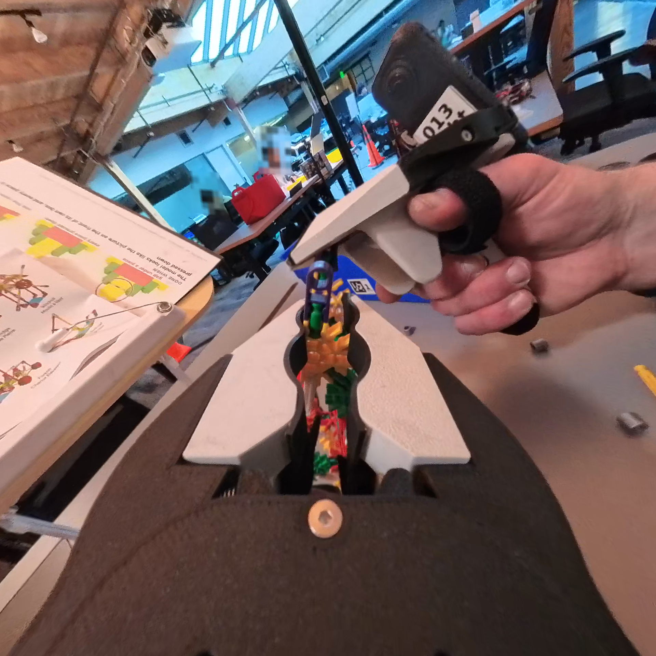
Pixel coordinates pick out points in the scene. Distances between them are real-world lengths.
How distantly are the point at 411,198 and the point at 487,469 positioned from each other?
124 mm

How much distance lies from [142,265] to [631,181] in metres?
0.374

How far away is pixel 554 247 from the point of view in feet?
0.512

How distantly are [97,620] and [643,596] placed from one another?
210 mm

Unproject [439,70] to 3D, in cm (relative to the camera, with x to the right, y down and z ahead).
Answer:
(7.0, -16.1, 17.2)

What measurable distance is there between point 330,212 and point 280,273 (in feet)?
2.069

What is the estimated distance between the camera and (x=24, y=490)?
180mm

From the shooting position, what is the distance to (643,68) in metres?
1.912

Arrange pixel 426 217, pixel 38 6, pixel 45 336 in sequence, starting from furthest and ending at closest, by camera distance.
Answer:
pixel 38 6
pixel 45 336
pixel 426 217

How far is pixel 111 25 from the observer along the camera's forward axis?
305.8 centimetres

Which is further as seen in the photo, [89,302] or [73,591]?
[89,302]

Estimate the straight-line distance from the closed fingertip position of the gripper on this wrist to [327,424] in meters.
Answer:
0.128

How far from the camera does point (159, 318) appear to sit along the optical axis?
235 mm

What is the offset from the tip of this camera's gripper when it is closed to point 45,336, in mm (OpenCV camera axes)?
(-229, 23, 72)

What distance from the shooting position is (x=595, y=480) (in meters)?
0.159

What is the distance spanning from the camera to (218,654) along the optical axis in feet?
0.119

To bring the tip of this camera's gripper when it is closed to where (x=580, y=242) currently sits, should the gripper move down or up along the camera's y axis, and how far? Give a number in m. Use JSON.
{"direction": "up", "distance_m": 0.032}

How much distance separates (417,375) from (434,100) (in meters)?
0.198

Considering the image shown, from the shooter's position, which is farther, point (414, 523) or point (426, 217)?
point (426, 217)

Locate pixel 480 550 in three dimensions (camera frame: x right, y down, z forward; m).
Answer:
(0.025, 0.037, 0.045)

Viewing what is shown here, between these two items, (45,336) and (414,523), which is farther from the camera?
(45,336)

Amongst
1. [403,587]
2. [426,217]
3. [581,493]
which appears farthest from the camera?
[581,493]

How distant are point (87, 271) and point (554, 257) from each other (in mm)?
380

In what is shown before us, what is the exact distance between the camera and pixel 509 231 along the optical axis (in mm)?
156

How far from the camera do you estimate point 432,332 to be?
12.16 inches

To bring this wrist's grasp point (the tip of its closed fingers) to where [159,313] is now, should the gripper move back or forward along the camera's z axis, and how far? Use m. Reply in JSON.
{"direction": "forward", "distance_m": 0.086}

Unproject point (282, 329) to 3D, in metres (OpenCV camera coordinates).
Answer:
(-0.018, 0.000, 0.106)
